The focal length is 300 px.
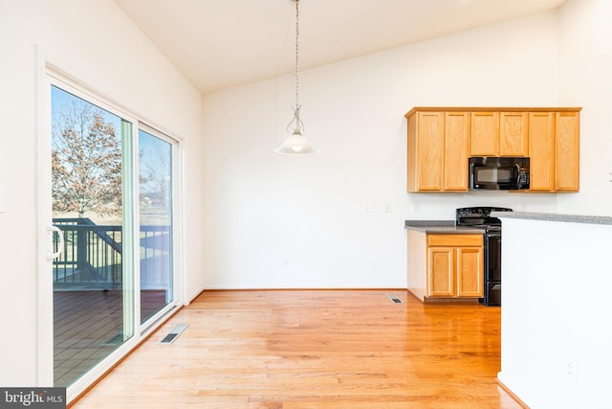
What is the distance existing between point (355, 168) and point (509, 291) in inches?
104

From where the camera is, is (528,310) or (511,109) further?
(511,109)

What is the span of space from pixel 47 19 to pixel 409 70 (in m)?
4.02

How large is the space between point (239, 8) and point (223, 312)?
308 centimetres

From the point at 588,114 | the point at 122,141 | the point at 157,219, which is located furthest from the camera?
the point at 588,114

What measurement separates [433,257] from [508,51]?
10.2ft

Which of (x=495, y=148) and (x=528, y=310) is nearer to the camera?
(x=528, y=310)

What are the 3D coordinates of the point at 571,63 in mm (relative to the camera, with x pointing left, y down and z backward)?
(-3534, -1872, -4055)

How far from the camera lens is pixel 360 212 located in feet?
14.3

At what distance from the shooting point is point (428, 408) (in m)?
1.85

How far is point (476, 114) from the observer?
3.95 meters

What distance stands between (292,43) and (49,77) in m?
2.44

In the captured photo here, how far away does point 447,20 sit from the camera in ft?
12.6

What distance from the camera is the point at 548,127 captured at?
3.96m

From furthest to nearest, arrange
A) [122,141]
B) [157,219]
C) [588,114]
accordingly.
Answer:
[588,114] > [157,219] > [122,141]

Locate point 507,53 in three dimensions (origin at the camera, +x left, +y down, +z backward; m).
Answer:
(-2.82, -2.11, -4.26)

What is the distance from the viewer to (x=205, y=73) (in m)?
3.72

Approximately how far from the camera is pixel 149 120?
113 inches

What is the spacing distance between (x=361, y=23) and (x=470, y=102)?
199cm

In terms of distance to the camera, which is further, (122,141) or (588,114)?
(588,114)

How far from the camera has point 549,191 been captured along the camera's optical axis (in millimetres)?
4027

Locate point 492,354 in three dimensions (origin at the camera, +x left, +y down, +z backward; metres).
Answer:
(-1.54, 1.23, -2.50)

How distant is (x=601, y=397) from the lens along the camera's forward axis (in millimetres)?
1420
